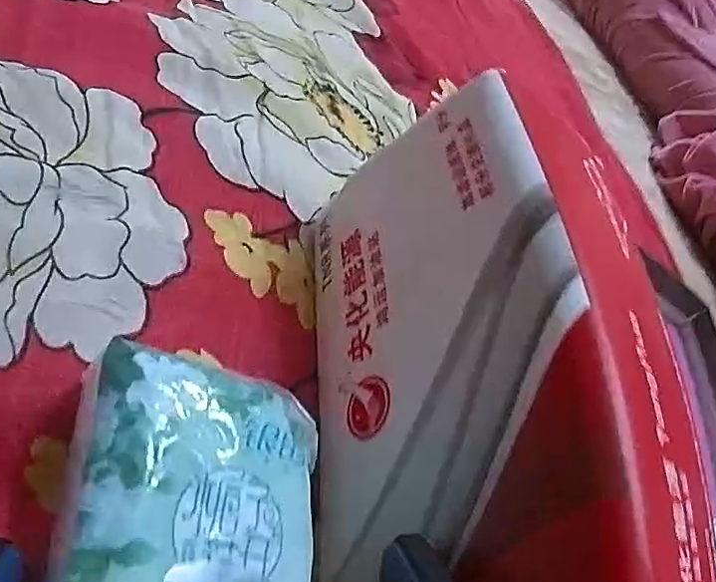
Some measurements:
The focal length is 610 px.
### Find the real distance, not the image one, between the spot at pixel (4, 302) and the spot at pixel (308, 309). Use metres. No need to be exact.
About 0.09 meters.

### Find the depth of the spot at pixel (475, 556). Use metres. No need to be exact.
About 0.11 meters.

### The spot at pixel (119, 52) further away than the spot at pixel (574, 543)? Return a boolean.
True

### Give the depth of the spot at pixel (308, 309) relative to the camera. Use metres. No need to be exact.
About 0.18 meters.

